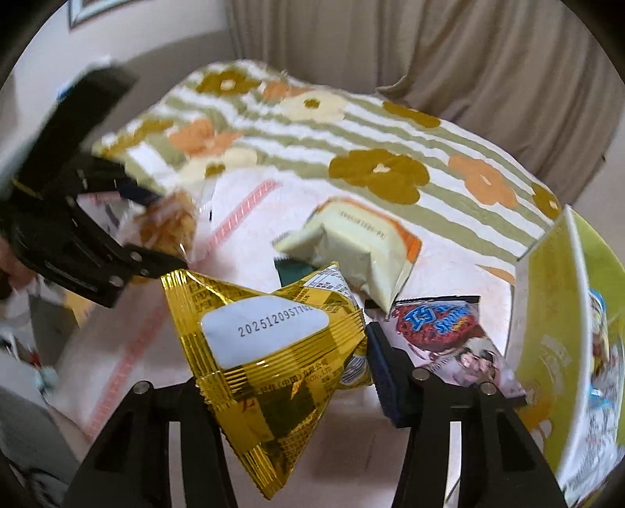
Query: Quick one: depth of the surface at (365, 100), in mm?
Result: about 833 mm
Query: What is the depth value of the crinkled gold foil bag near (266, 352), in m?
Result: about 0.075 m
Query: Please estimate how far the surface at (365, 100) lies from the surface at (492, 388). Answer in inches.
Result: about 43.0 in
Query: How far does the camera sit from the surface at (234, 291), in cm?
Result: about 8.3 cm
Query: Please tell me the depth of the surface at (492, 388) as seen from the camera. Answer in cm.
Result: about 6.0 cm
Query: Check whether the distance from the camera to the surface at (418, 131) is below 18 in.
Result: no
